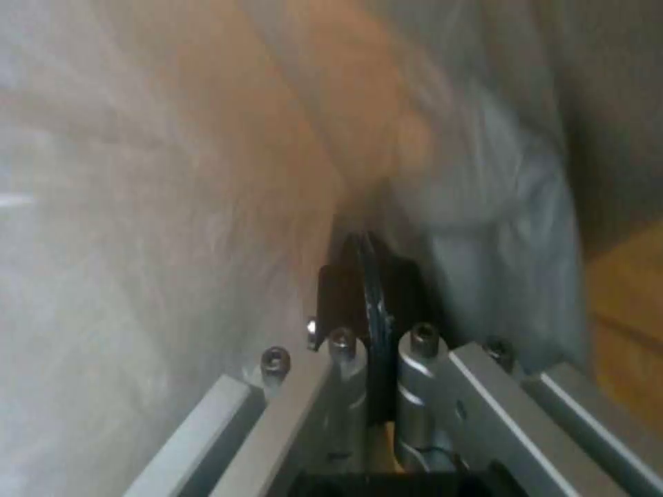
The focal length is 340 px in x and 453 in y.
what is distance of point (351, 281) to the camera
Approximately 119 millimetres.
